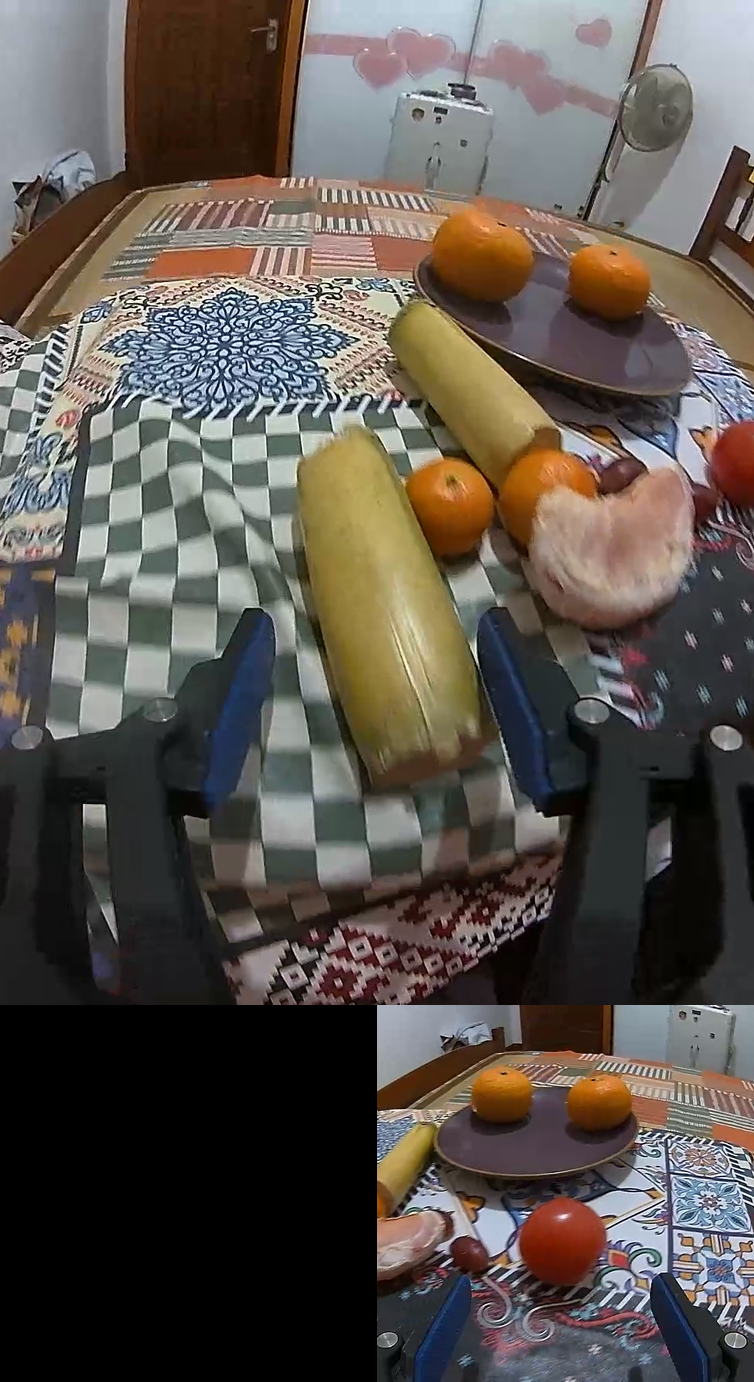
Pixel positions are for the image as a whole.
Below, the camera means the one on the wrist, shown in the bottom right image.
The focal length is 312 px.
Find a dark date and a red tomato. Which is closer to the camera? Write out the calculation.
Dark date: pixel (470, 1253), depth ≈ 18.0 cm
Red tomato: pixel (563, 1240), depth ≈ 15.7 cm
Depths: 15.7 < 18.0
Closer to the camera: red tomato
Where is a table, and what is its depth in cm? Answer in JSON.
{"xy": [709, 1189], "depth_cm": 24.5}
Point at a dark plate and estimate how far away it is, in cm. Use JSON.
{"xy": [538, 1149], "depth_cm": 28.5}
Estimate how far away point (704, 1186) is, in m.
0.25
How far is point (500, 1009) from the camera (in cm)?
239.1
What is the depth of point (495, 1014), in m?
2.33
